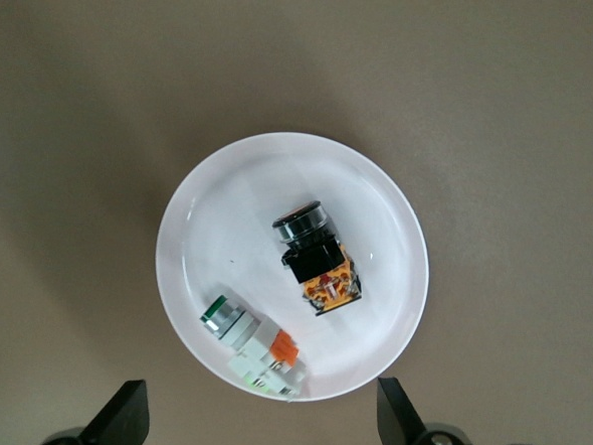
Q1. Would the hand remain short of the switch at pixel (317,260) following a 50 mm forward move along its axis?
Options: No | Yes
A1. Yes

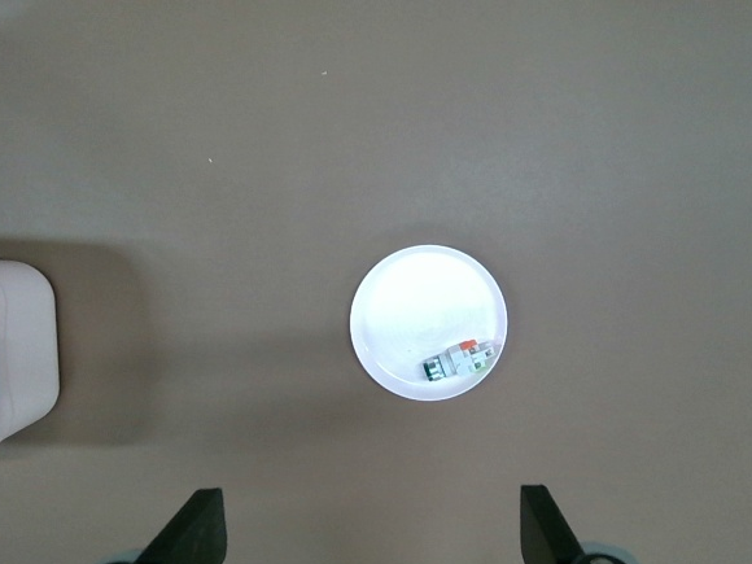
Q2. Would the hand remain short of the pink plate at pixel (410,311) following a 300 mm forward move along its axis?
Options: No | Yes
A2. Yes

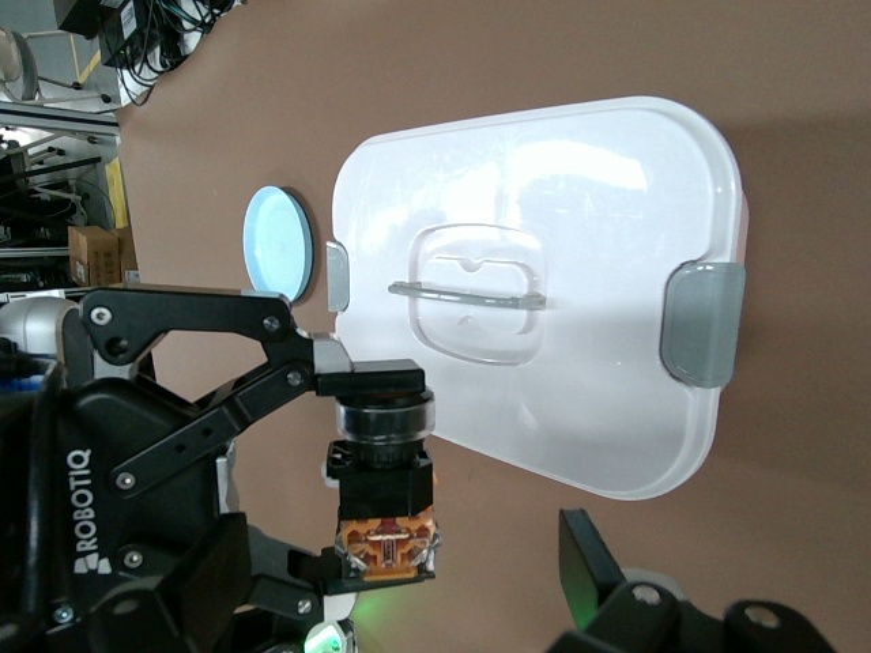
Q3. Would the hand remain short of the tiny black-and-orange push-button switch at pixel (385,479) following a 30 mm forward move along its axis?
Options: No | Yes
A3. No

